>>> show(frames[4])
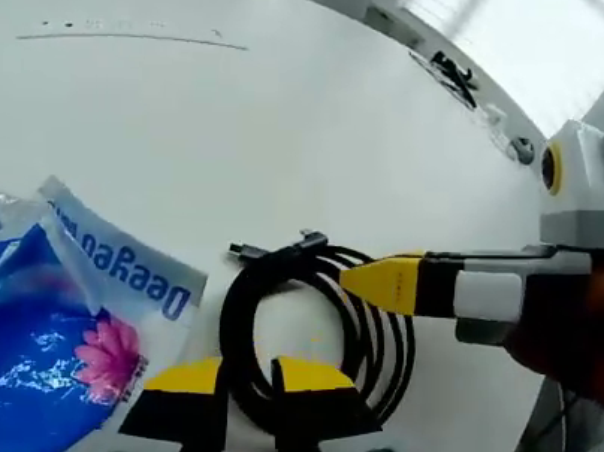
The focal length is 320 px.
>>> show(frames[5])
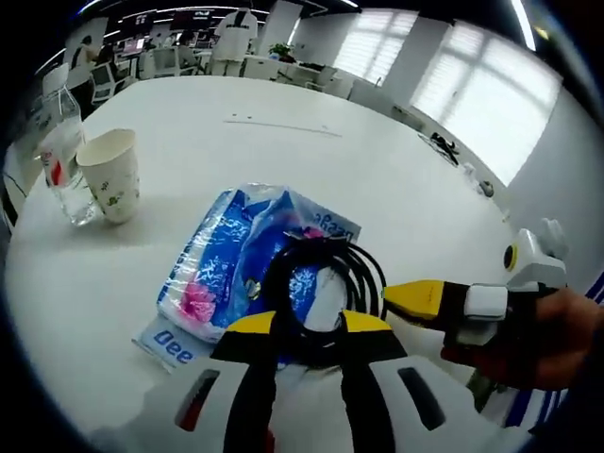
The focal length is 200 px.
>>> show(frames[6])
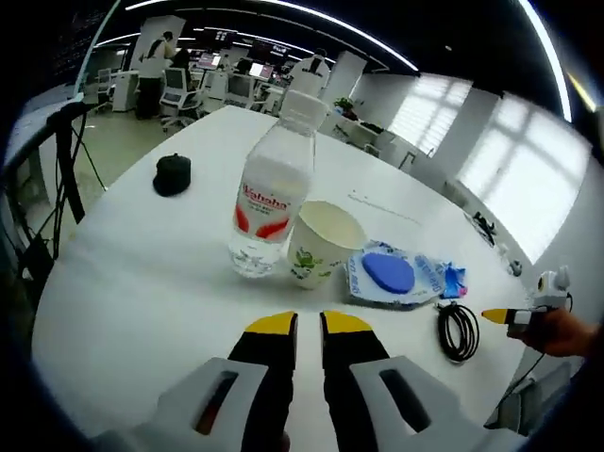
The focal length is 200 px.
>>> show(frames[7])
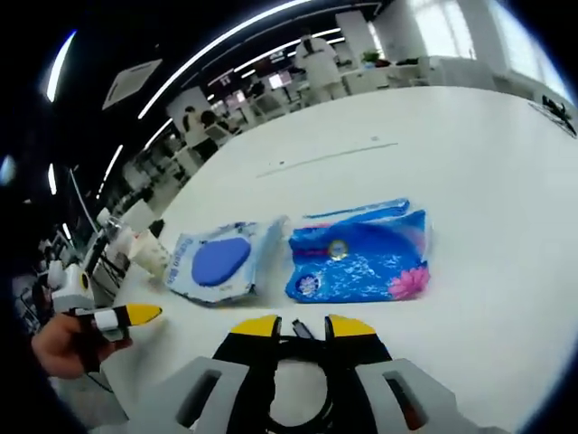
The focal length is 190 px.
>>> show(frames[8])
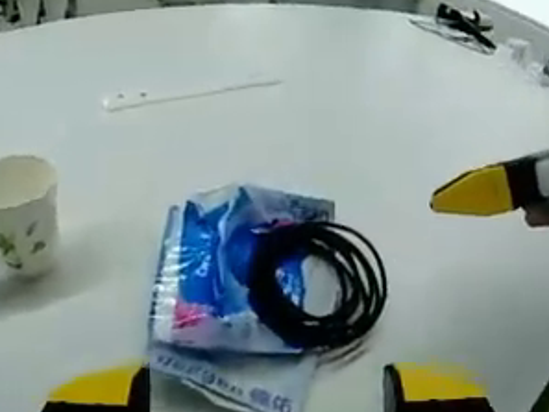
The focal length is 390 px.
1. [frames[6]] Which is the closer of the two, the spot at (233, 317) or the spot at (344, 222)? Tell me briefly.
The spot at (233, 317) is the nearer one.
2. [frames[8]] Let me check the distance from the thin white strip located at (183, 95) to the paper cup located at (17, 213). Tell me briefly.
~37.3 centimeters
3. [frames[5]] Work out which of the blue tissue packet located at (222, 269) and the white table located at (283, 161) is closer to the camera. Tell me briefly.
The blue tissue packet, it seems.
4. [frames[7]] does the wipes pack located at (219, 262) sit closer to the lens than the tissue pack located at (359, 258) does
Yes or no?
No
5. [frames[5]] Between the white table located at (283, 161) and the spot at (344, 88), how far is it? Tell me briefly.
Close to 340.3 centimeters.
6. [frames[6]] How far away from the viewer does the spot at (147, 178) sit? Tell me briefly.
The depth is 23.7 centimeters.
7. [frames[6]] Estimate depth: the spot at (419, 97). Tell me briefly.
Roughly 329.4 centimeters.
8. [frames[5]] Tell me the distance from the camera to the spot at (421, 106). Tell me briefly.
It's roughly 204.8 centimeters from the lens.
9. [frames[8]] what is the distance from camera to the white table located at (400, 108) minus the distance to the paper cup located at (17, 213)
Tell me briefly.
Roughly 41.5 centimeters.
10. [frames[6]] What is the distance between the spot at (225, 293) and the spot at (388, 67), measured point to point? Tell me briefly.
It comes to 645.2 centimeters.
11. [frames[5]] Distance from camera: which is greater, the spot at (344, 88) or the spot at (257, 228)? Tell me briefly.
Farther: the spot at (344, 88)
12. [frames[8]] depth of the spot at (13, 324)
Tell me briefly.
It's roughly 23.7 centimeters from the lens.
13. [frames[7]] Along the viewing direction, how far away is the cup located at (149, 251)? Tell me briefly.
Its depth is about 24.6 centimeters.
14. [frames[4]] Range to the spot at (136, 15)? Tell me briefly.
Somewhere near 30.5 centimeters.
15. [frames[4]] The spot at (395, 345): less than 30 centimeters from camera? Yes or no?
Yes
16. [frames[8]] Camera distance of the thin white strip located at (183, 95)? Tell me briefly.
Maybe 55.4 centimeters.
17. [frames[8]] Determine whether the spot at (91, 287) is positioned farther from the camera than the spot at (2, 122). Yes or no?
No
